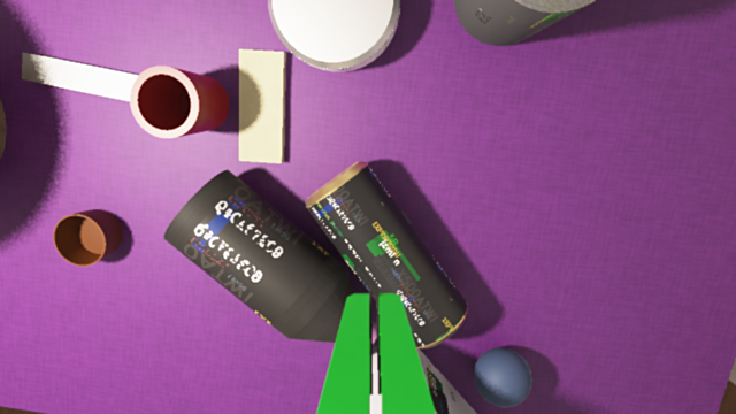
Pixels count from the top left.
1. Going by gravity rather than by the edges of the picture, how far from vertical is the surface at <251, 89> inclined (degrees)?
90
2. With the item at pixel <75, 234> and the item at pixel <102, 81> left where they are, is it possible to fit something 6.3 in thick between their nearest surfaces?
no
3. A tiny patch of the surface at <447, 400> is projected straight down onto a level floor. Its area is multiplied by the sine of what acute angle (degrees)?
0
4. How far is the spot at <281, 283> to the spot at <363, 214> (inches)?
2.8
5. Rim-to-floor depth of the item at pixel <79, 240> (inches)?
0.9
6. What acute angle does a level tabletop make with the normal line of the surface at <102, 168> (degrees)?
90
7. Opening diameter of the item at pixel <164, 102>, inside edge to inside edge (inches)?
1.4
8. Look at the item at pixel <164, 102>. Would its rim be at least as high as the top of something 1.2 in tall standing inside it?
yes
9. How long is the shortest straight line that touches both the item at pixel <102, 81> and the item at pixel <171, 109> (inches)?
0.3
